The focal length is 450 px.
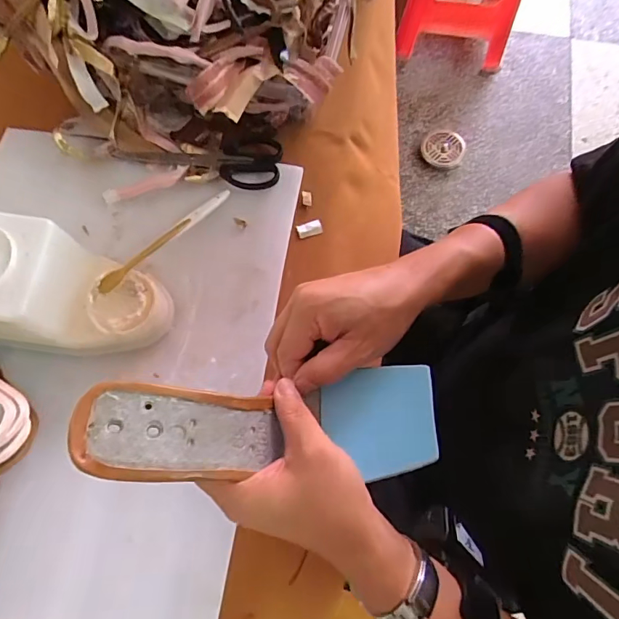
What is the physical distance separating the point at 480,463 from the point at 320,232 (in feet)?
0.98

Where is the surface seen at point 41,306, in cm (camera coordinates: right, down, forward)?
(-23.8, -0.3, 39.7)

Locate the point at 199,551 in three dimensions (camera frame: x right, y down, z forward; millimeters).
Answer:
(-106, 234, 429)

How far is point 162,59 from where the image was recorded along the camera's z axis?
0.45 metres

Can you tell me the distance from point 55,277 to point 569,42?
71.57 inches

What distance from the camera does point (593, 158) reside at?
0.41 metres

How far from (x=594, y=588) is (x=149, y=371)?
40.9 centimetres

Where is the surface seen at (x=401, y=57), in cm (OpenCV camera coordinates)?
(29.9, -81.9, 145.4)

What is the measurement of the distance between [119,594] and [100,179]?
0.45m

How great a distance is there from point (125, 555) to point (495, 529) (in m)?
0.34

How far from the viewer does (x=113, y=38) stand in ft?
1.48

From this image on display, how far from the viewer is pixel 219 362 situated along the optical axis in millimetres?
471

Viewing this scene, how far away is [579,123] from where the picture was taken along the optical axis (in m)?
1.43

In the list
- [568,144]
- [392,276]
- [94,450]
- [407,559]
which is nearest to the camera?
[94,450]

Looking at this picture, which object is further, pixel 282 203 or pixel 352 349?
pixel 282 203

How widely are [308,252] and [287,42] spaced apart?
0.734ft

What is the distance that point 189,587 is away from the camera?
41.4 centimetres

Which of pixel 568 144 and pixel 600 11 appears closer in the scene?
pixel 568 144

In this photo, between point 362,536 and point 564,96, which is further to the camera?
point 564,96

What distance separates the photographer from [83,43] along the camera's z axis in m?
0.45

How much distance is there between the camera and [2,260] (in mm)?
385

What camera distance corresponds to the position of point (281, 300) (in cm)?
49.5

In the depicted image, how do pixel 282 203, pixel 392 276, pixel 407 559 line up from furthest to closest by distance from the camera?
pixel 282 203 → pixel 392 276 → pixel 407 559
